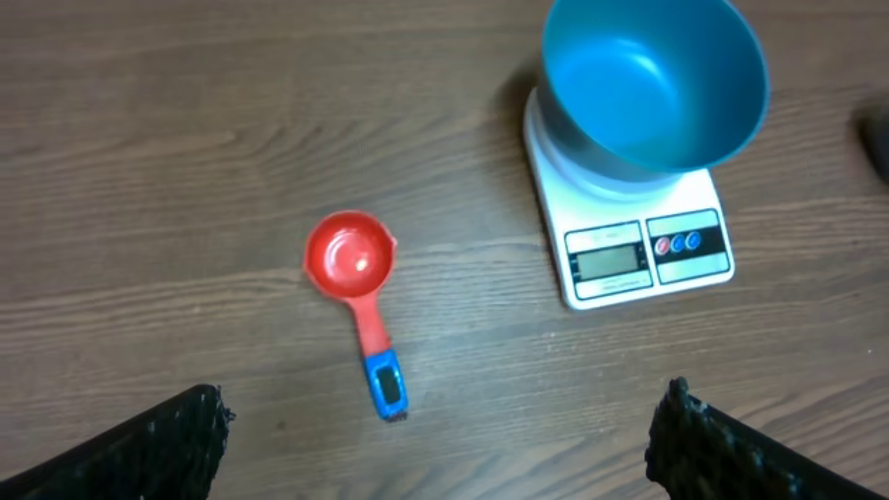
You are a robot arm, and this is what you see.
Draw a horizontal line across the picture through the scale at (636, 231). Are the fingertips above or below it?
Below.
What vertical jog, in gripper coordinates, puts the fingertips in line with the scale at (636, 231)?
Down: 0.075 metres.
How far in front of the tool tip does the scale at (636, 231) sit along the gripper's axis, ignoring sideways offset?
0.267 metres.
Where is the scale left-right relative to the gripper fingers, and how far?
Right: 0.156 metres.
